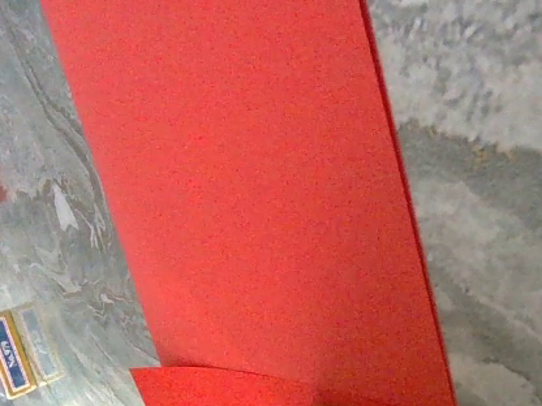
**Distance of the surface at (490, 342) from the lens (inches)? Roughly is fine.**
roughly 2 in

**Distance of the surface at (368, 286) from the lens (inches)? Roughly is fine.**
roughly 3 in

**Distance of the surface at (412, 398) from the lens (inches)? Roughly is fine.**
roughly 3 in

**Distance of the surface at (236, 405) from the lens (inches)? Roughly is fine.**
roughly 5 in

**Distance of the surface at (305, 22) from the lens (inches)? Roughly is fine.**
roughly 3 in

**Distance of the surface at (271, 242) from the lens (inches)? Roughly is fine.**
roughly 3 in

